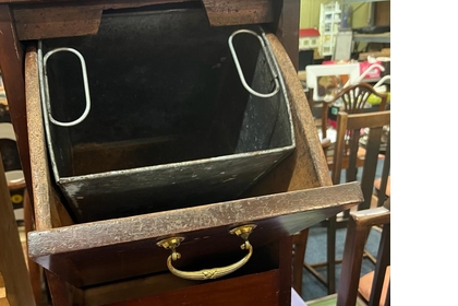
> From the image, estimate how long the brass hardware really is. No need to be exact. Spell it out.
Four inches.
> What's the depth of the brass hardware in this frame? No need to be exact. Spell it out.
Twenty-three inches.
